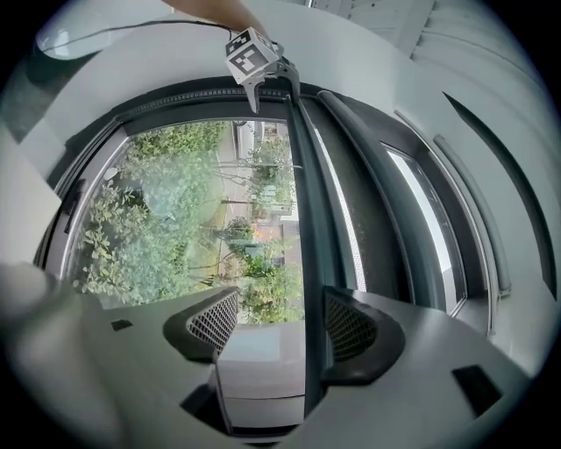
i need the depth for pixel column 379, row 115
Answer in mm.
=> 356 millimeters
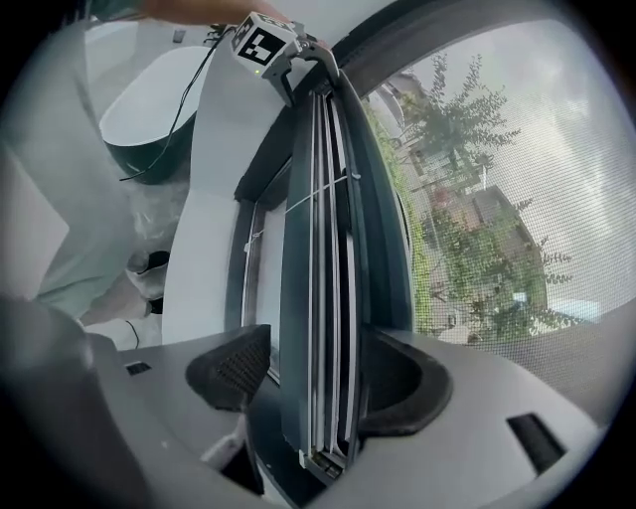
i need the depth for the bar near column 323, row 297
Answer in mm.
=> 119 millimeters
